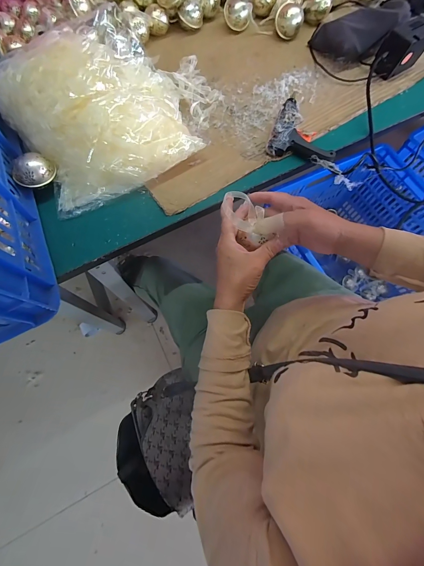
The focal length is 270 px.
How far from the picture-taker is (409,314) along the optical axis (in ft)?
0.822

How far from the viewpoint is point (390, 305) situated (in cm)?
26.9

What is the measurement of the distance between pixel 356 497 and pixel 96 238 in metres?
0.397

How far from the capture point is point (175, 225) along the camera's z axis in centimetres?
41.9

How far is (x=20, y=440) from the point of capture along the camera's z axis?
1099 millimetres

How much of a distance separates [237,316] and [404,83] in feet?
1.987

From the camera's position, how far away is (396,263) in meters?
0.355

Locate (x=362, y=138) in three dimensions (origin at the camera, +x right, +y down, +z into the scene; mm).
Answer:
(271, -272, 489)

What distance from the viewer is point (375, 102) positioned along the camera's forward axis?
0.514 m

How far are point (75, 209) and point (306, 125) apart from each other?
0.436 meters

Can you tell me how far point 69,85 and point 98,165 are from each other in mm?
127

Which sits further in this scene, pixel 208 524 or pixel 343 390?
pixel 208 524

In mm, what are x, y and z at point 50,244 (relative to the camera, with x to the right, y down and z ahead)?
(-257, -66, 402)

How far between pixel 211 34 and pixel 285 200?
0.502 m

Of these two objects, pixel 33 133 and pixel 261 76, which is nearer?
pixel 33 133

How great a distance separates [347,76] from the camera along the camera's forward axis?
0.521 m

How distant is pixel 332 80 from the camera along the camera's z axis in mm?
517

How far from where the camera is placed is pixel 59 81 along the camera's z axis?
0.354 metres

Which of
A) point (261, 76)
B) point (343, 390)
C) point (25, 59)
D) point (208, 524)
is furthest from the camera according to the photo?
point (261, 76)

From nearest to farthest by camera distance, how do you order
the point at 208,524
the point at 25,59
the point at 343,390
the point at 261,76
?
the point at 343,390, the point at 208,524, the point at 25,59, the point at 261,76

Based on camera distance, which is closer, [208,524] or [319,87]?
[208,524]

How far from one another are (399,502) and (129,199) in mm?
429

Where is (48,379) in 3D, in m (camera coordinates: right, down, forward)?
(-0.675, 0.371, 1.119)
